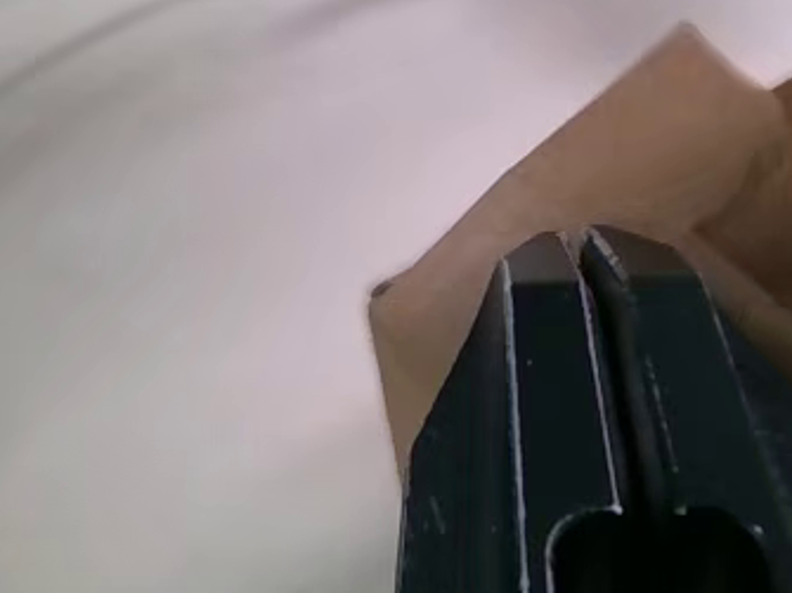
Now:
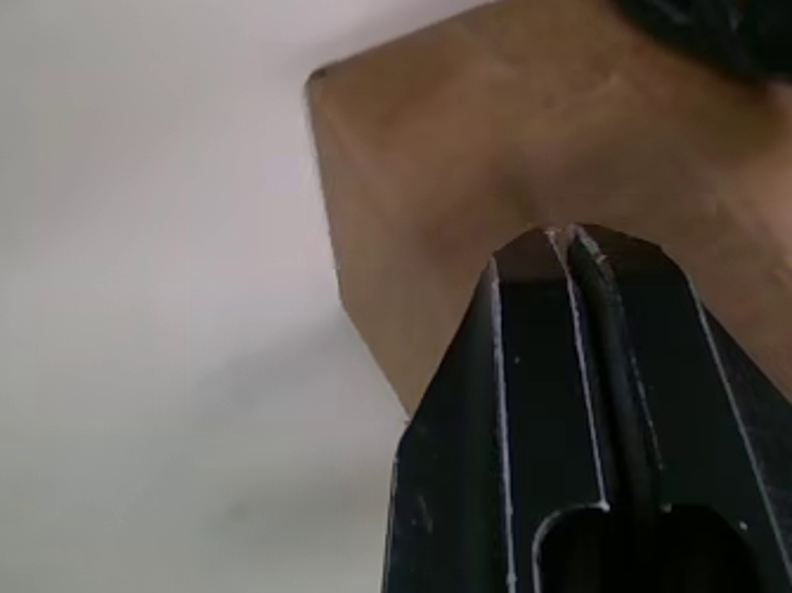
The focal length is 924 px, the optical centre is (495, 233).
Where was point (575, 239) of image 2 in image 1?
on the gripper
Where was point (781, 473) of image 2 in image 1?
on the gripper
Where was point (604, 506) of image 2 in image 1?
on the gripper
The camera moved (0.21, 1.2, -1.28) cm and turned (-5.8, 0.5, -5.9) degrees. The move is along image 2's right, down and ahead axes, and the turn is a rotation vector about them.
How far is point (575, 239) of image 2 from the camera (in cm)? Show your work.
Match in image 1: it moves with the camera, so can't triangulate
Depth by eye ≈ 9.2 cm
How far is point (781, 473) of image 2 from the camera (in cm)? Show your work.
Match in image 1: it moves with the camera, so can't triangulate
Depth by eye ≈ 6.4 cm
